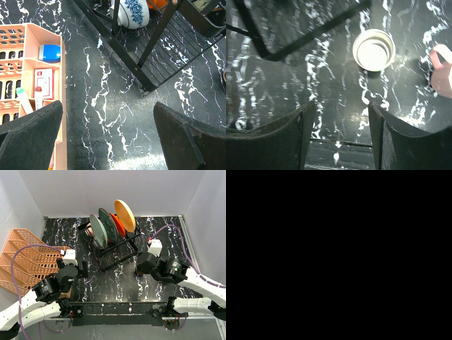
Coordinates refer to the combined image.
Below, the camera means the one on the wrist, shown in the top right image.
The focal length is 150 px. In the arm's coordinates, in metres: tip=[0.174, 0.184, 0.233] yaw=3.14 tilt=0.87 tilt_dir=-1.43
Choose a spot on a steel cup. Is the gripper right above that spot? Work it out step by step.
Steel cup: pixel (374, 49)
Spot straight below the gripper: (360, 91)
Error right in the image: about 0.033 m
Error up in the image: about 0.100 m
Image right, in the arm's axes = (cos(yaw), sin(yaw)) = (cos(3.14), sin(3.14)) = (-1.000, 0.002)
Image up, in the arm's axes = (-sin(yaw), cos(yaw)) = (-0.002, -1.000)
Move = error right * image right + error up * image up = 0.033 * (-1.000, 0.002) + 0.100 * (-0.002, -1.000) = (-0.033, -0.100) m
Target = tip + move = (0.174, 0.184) + (-0.033, -0.100) = (0.141, 0.084) m
Distance to move = sqrt((-0.033)^2 + (-0.100)^2) = 0.105 m
Lined up (within 0.02 m)? 0.105 >= 0.02, so no
